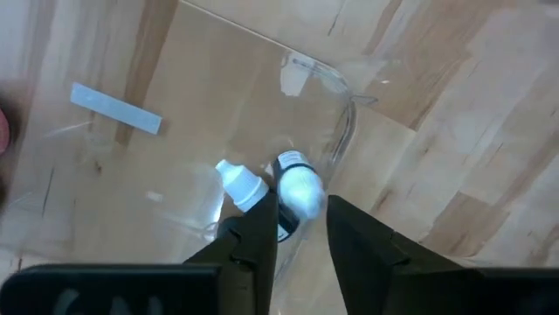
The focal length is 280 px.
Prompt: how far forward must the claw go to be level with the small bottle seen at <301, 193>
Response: The small bottle seen at <301, 193> is 0.9 centimetres ahead.

